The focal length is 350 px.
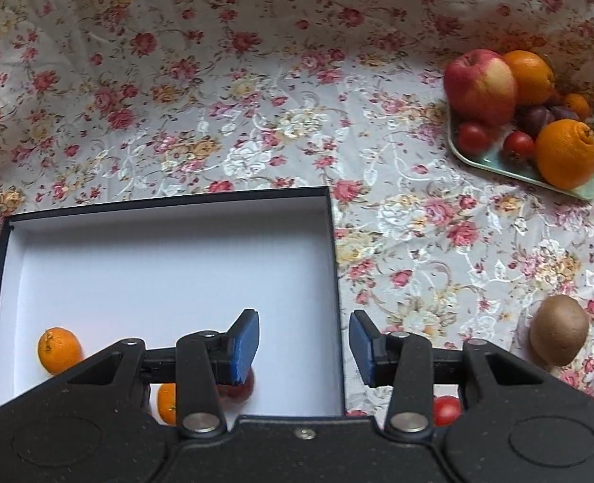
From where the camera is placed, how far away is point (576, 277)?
9.91 inches

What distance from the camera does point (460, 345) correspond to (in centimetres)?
24.3

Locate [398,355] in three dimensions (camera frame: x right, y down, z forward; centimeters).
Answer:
(3.0, 3.4, 10.0)

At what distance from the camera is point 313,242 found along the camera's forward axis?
27.7 centimetres

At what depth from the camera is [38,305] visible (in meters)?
0.27

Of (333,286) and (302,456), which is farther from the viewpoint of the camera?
(333,286)

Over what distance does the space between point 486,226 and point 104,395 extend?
0.985ft

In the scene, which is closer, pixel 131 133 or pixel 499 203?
pixel 499 203

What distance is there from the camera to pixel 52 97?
0.953 ft

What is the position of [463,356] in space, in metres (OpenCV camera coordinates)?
(0.047, 0.033, 0.089)

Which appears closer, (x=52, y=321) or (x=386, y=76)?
(x=52, y=321)

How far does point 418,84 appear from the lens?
0.34 meters

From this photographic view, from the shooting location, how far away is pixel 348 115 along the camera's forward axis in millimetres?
329

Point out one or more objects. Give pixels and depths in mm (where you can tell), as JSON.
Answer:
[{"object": "mandarin", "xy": [59, 350], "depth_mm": 228}, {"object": "black box", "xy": [335, 258]}, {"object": "dark red fruit", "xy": [242, 388]}, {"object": "floral tablecloth", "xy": [208, 92], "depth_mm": 351}, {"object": "red tomato", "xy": [446, 409], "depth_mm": 206}, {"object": "pale green tray", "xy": [483, 164], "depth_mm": 297}]

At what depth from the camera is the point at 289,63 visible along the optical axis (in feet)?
1.17

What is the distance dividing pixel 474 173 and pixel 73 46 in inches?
16.77

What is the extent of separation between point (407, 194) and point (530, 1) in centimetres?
26.3

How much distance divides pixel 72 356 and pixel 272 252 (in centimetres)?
18.9
